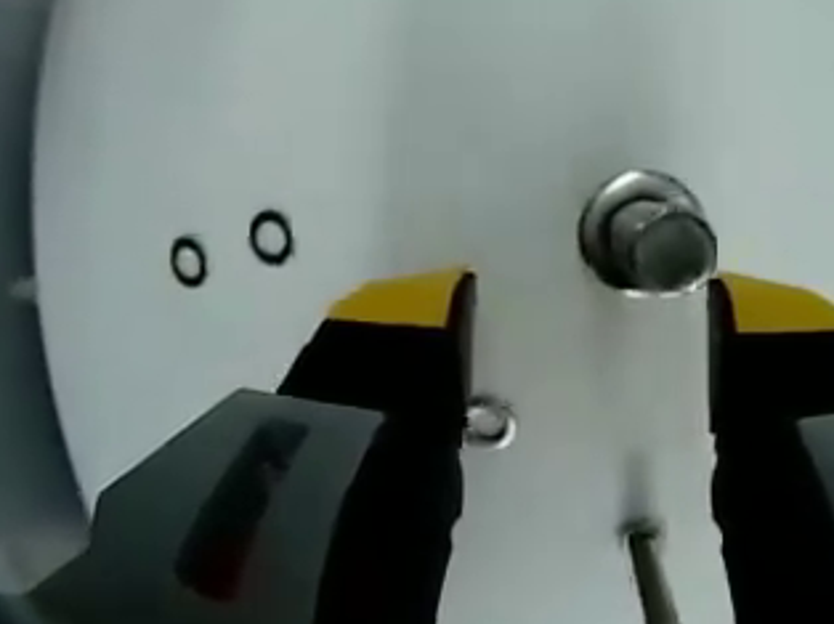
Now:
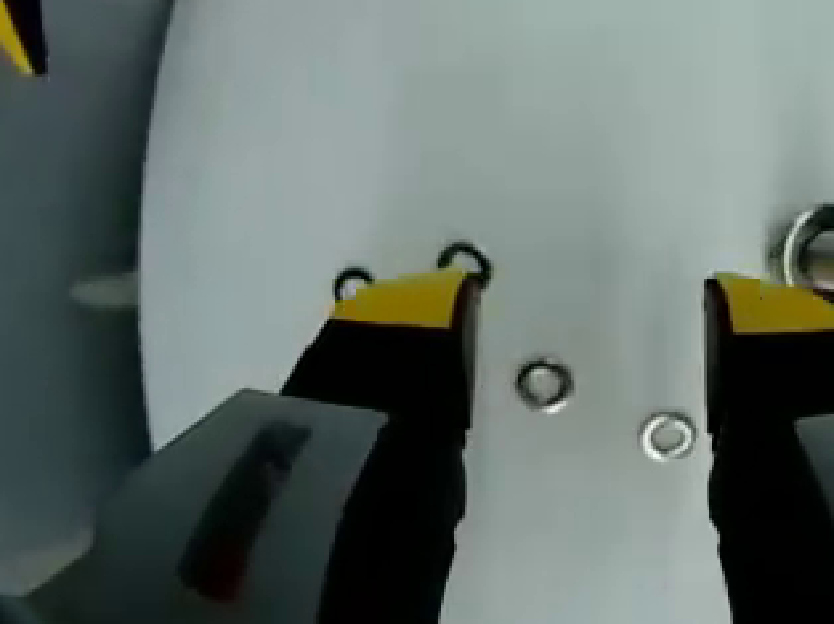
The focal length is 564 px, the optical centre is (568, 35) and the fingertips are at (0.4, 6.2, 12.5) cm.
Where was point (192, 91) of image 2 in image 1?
[75, 91]
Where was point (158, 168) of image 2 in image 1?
[47, 167]
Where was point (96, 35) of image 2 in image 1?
out of view
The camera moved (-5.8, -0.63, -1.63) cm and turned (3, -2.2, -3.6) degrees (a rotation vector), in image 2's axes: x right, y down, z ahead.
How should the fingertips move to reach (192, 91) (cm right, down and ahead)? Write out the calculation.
In image 1: (75, 91)
Lens distortion: too large to triangulate
Depth ≈ 19.9 cm
Right of the camera ≈ -15.9 cm
Down from the camera ≈ 2.4 cm
Offset = (right, down, depth) - fingertips = (-15.9, 2.4, 19.9) - (0.4, 6.2, 12.5) = (-16.3, -3.8, 7.4) cm
Would closing now pinch that exact spot? no
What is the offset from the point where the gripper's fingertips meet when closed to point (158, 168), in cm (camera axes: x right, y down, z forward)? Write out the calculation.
In image 1: (47, 167)
Lens distortion: too large to triangulate
Depth ≈ 18.7 cm
Right of the camera ≈ -17.3 cm
Down from the camera ≈ 5.6 cm
Offset = (right, down, depth) - fingertips = (-17.3, 5.6, 18.7) - (0.4, 6.2, 12.5) = (-17.7, -0.6, 6.2) cm
Would closing now pinch that exact spot? no
